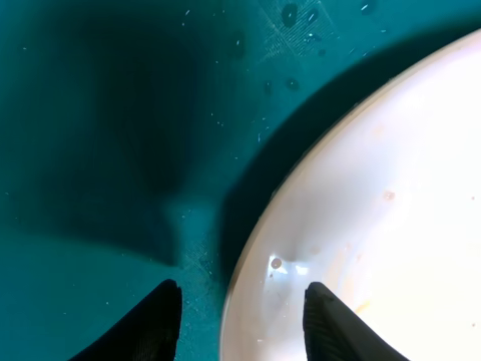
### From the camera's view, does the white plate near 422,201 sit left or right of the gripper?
right

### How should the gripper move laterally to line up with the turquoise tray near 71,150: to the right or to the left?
left

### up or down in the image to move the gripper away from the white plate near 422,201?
down

